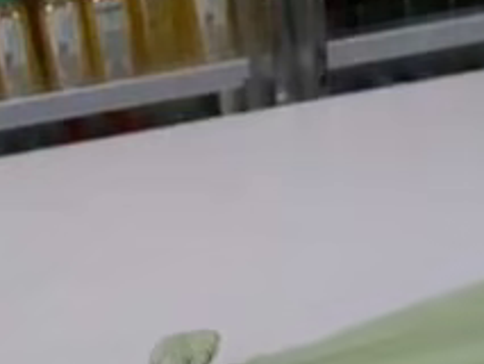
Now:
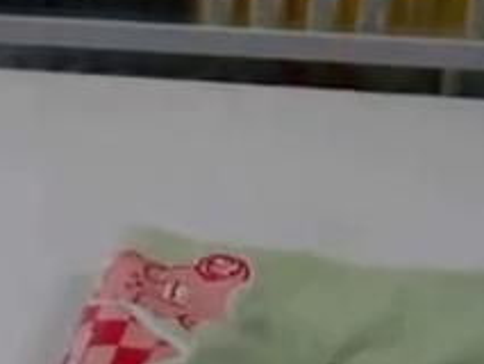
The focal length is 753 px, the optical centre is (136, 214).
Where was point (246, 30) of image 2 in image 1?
[6, 103]
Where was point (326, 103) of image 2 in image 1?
[9, 168]
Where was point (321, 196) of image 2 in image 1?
out of view
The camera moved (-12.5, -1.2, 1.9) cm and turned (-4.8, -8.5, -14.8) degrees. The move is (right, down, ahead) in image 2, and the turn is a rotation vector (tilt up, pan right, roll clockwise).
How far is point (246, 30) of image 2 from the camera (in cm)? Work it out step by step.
Same point in image 1: (6, 103)
Lens distortion: small
Without the rotation = (6, 103) rotated by (4.8, 8.5, 14.8) degrees = (157, 24)
Disparity in x = 157 - 246 = -89 px
Pixels from centre = 157 - 136 = 21 px
Depth = (focal length · move right - pixels from centre · move ahead) / disparity = (753 · (-12.5) - 21 · 1.9) / (-89) = (-9412.5 - 39.9) / (-89) = -9452.4 / (-89) = 106.2 cm
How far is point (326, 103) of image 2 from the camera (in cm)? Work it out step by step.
Same point in image 1: (9, 168)
Lens distortion: small
Without the rotation = (9, 168) rotated by (4.8, 8.5, 14.8) degrees = (144, 89)
Disparity in x = 144 - 326 = -182 px
Pixels from centre = 144 - 136 = 8 px
Depth = (focal length · move right - pixels from centre · move ahead) / disparity = (753 · (-12.5) - 8 · 1.9) / (-182) = (-9412.5 - 15.2) / (-182) = -9427.7 / (-182) = 51.8 cm
